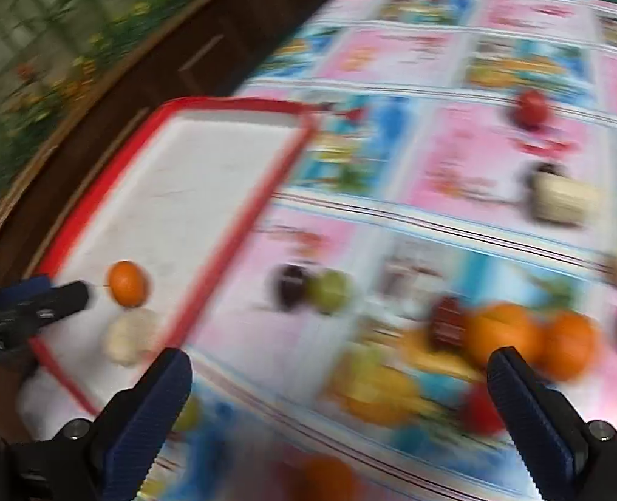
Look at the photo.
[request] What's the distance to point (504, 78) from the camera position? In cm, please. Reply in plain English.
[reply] Point (504, 78) sits 28.5 centimeters from the camera.
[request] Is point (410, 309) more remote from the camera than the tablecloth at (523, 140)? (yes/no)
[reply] no
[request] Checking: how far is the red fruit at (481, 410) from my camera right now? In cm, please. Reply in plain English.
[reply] The red fruit at (481, 410) is at a depth of 14.3 centimeters.
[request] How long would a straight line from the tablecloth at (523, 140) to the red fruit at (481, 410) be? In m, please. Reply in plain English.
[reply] The distance from the tablecloth at (523, 140) to the red fruit at (481, 410) is 0.202 meters.
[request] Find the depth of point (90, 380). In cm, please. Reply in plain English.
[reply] The estimated depth of point (90, 380) from the camera is 25.4 centimeters.
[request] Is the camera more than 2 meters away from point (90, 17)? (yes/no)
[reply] no
